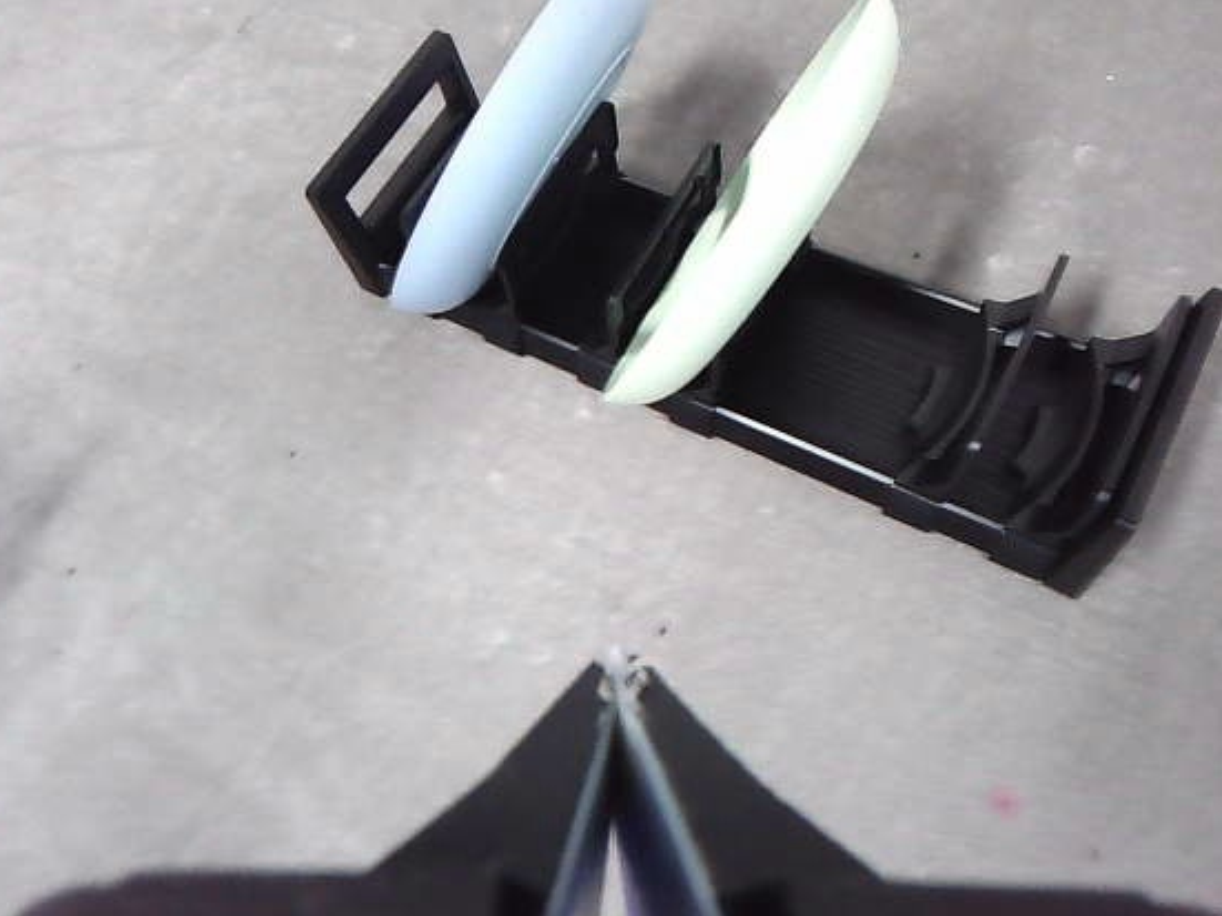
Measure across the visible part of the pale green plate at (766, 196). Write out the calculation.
Physical size: about 16.4 cm
Opposite edges: (642, 402), (895, 13)
Size in pixels = sqrt((895 - 642)^2 + (402 - 13)^2) = 464 px
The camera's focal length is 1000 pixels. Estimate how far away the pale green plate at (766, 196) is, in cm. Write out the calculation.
Distance = focal length * physical size / size in pixels = 1000 * 16.4 / 464 = 35.3 cm
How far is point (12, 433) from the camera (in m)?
0.543
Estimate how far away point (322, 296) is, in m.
0.557
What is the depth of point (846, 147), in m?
0.340
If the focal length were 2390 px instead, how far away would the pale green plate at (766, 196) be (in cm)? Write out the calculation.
Distance = focal length * physical size / size in pixels = 2390 * 16.4 / 464 = 84.5 cm
